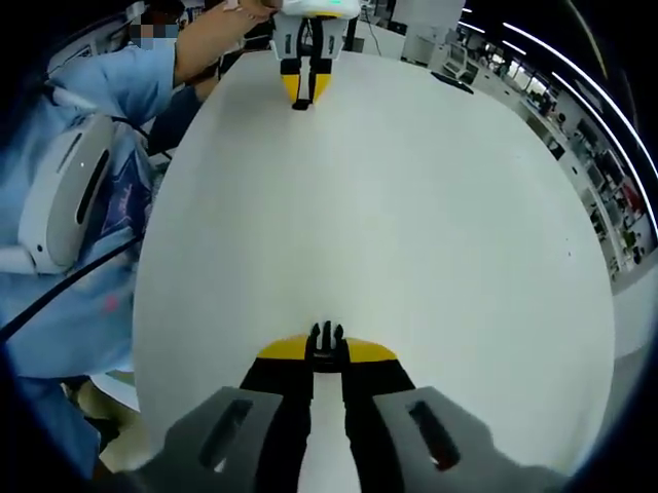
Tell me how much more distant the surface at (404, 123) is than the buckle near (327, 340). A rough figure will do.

Estimated 13 cm.

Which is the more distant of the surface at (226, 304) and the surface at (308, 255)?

It's the surface at (308, 255).

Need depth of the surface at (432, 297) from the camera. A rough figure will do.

Its depth is about 15 cm.

